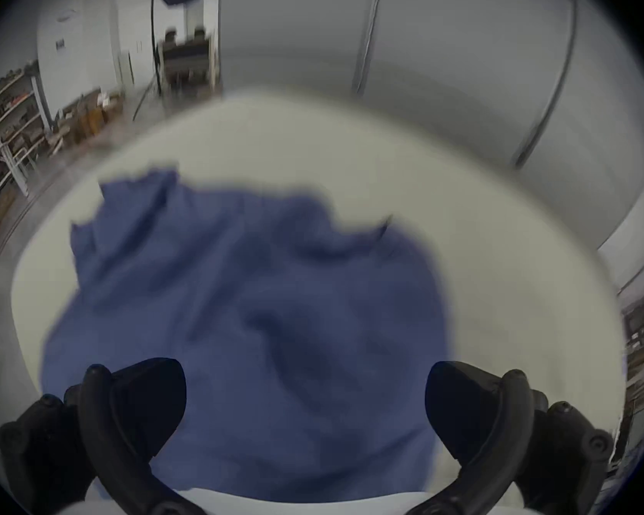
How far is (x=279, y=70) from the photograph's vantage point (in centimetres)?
98.2

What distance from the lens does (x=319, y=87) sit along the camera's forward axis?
1.014m

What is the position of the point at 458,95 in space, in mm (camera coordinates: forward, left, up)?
(761, -703, 810)

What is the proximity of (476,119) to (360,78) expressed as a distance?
0.649 m

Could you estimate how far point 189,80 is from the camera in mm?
2066

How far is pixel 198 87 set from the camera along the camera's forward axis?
1.862 meters

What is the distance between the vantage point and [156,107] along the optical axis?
151.9cm

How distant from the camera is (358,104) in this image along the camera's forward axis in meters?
1.035

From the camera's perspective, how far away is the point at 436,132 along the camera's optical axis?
3.218ft

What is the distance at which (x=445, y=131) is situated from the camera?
0.950 meters

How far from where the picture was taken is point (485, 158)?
36.92 inches

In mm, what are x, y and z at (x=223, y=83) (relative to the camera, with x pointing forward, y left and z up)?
(1145, 689, 1274)

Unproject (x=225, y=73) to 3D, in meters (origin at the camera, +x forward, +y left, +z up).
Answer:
(1.068, 0.652, 1.297)
